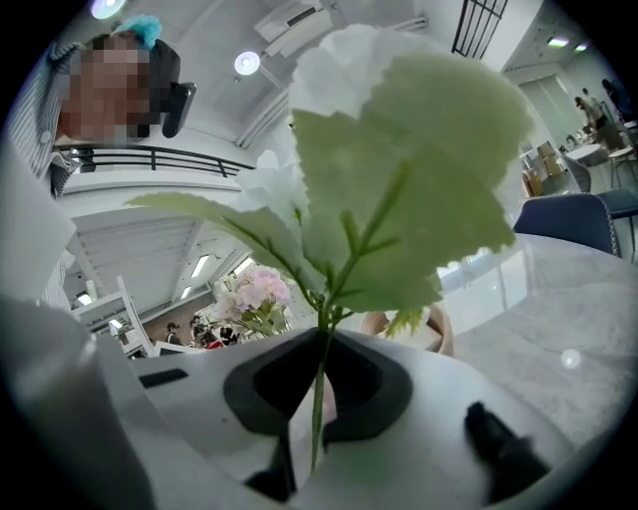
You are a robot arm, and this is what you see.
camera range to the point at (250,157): 3.71 m
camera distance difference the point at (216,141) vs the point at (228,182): 0.68 m
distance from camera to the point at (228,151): 3.09 m
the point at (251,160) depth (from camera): 3.67 m
